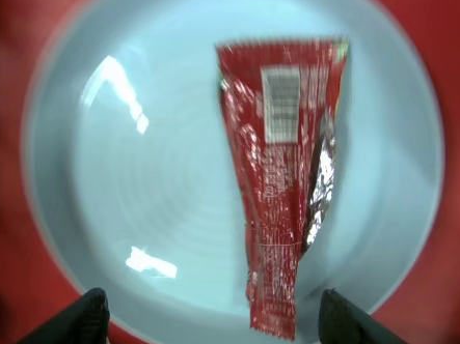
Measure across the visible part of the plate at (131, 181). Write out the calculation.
Real span ≈ 18.7 cm
Edges: (25, 178), (441, 178)
Span in pixels = 441 − 25 = 416 px
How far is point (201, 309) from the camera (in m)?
0.182
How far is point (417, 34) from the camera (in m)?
0.140
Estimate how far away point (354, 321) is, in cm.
7.2
